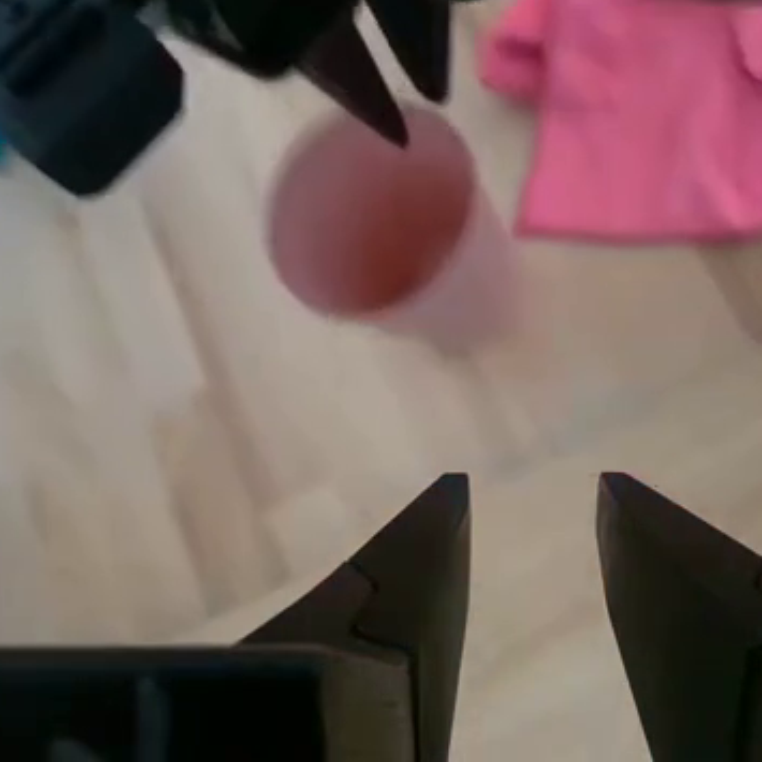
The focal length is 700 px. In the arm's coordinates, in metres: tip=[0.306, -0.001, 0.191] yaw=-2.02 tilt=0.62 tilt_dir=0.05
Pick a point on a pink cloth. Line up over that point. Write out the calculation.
Pink cloth: pixel (720, 106)
Going straight down, the gripper lands at: (657, 503)
Error right in the image ≈ 0.036 m
Error up in the image ≈ 0.171 m
Image right, in the arm's axes = (cos(yaw), sin(yaw)) = (cos(-2.02), sin(-2.02)) = (-0.434, -0.901)
Image up, in the arm's axes = (-sin(yaw), cos(yaw)) = (0.901, -0.434)
Move = error right × image right + error up × image up = 0.036 × (-0.434, -0.901) + 0.171 × (0.901, -0.434) = (0.138, -0.107) m
Goal = tip + move = (0.306, -0.001) + (0.138, -0.107) = (0.444, -0.108) m
Length of the move = √(0.138² + (-0.107)²) = 0.175 m
Lined up to begin with (within 0.02 m)? 0.175 ≥ 0.02, so no
